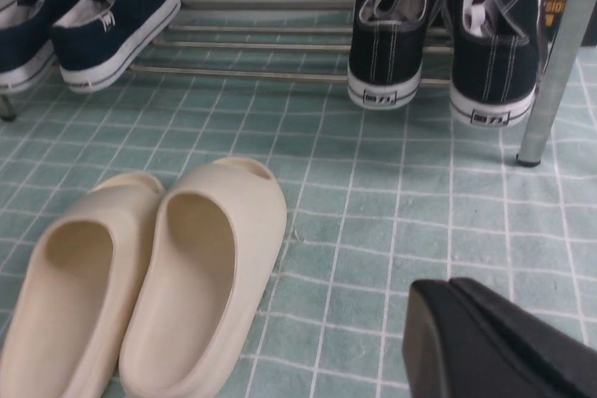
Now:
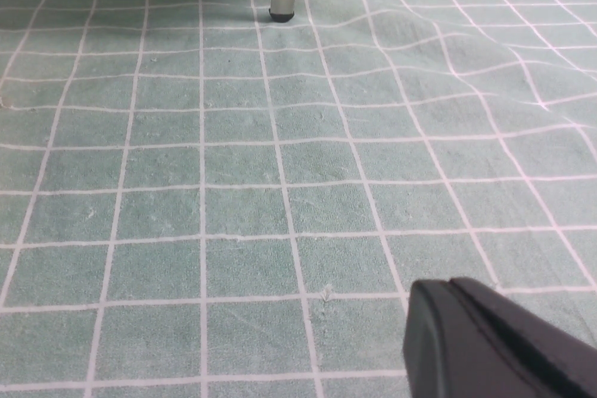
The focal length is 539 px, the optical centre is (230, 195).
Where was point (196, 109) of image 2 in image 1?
[444, 260]
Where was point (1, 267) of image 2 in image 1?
[306, 385]
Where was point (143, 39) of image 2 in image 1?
[401, 177]
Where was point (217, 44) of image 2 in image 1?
[466, 190]
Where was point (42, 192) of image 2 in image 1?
[328, 324]
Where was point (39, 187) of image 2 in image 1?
[326, 319]
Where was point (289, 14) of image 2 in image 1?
[536, 161]
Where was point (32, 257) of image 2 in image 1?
[325, 381]
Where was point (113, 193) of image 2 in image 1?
[378, 336]
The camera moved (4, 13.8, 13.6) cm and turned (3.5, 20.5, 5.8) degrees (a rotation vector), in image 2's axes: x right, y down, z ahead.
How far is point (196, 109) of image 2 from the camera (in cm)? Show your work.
Same point in image 1: (444, 260)
Lens distortion: small
Corrected for the turn = (444, 260) rotated by (-3.5, -20.5, -5.8) degrees = (249, 277)
Parallax in y = 277 - 109 = 168 px
Pixels from centre = 277 - 195 = 82 px
Depth = (focal length × move down - pixels from centre × move ahead) / parallax = (539 × 13.8 - 82 × 13.6) / 168 = (7438.2 - 1115.2) / 168 = 6323 / 168 = 37.6 cm
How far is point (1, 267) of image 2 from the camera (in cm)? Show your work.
Same point in image 1: (306, 385)
Lens distortion: small
Corrected for the turn = (306, 385) rotated by (-3.5, -20.5, -5.8) degrees = (132, 426)
Parallax in y = 426 - 267 = 159 px
Pixels from centre = 426 - 195 = 231 px
Depth = (focal length × move down - pixels from centre × move ahead) / parallax = (539 × 13.8 - 231 × 13.6) / 159 = (7438.2 - 3141.6) / 159 = 4296.6 / 159 = 27.0 cm
